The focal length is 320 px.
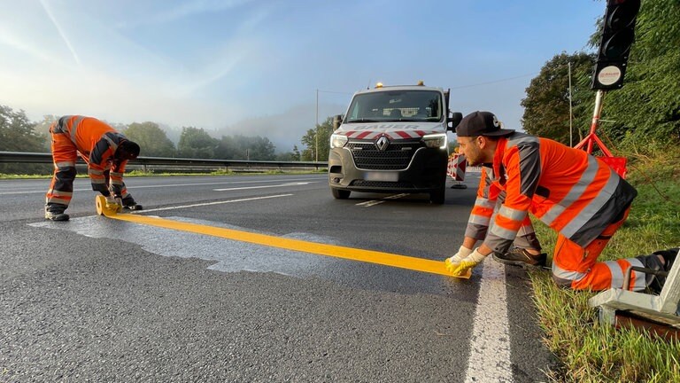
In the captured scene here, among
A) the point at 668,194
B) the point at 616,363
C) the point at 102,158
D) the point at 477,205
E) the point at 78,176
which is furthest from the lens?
the point at 78,176

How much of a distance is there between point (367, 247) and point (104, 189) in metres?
3.35

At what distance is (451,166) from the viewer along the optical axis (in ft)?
33.4

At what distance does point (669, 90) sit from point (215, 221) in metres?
9.29

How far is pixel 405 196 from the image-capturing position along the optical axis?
7.16 meters

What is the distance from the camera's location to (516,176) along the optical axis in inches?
73.7

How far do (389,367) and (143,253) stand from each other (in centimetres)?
220

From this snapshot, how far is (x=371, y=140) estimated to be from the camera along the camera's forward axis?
204 inches

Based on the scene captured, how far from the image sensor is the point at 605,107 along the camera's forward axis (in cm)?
944

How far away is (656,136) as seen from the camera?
7.84 metres

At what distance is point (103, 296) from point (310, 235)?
1.86m

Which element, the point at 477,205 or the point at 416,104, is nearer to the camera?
the point at 477,205

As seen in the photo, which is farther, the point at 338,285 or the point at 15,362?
the point at 338,285

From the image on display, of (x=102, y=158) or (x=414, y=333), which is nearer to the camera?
(x=414, y=333)

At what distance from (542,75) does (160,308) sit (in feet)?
131

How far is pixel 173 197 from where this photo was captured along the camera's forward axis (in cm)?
599

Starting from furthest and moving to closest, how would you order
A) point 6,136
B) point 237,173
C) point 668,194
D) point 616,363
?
1. point 6,136
2. point 237,173
3. point 668,194
4. point 616,363

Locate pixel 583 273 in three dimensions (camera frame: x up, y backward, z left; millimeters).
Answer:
(-487, -1883, -1451)

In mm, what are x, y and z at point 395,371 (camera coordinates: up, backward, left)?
(-673, -1188, -208)

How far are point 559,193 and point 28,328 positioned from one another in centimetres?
291

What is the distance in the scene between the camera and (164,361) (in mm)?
1222

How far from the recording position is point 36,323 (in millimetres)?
1473

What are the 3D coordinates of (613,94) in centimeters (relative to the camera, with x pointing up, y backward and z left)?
(274, -895, -773)
